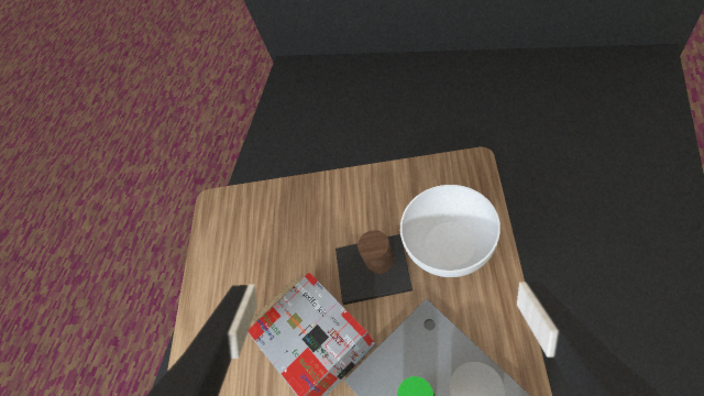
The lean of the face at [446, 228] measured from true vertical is 89 degrees.
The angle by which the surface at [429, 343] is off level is 0 degrees.
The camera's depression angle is 57 degrees.
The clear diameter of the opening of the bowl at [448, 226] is 10.9 centimetres.
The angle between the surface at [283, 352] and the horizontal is 0 degrees.
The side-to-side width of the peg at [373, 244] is 3.8 centimetres.
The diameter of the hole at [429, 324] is 1.3 centimetres.
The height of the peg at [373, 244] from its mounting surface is 4.7 centimetres.
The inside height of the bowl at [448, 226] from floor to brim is 4.8 centimetres.
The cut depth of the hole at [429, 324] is 0.7 centimetres.
